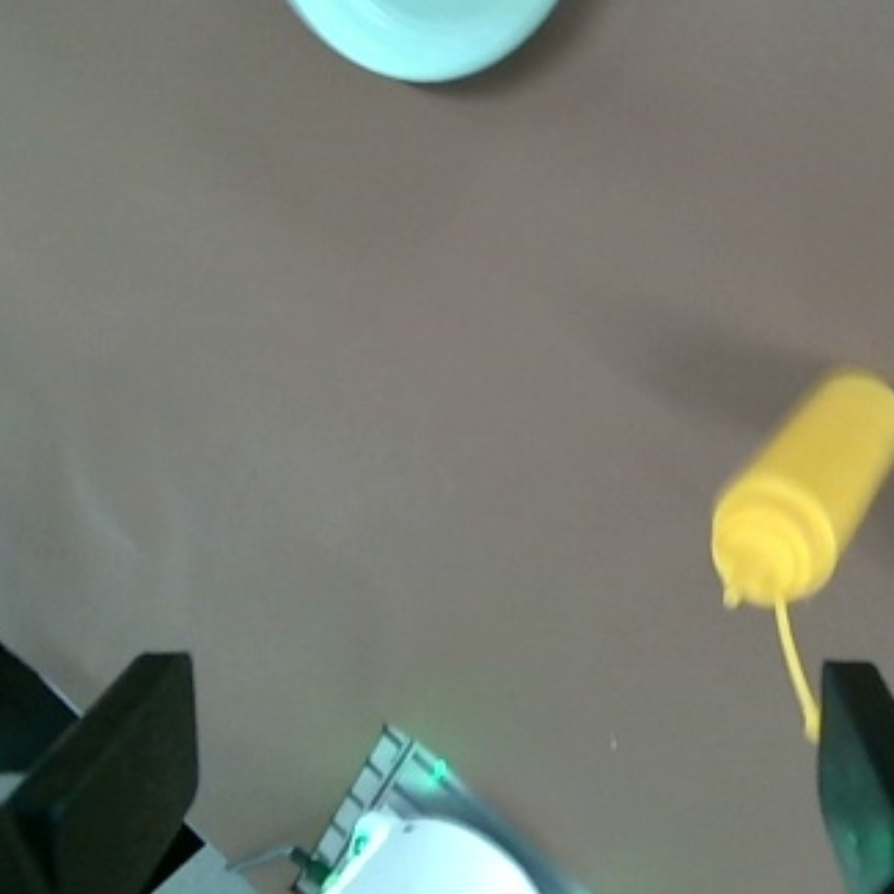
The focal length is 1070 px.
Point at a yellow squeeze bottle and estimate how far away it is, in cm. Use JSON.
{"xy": [790, 513], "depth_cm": 37.7}
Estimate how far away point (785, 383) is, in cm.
52.2
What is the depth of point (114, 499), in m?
0.805
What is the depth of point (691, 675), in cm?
59.7
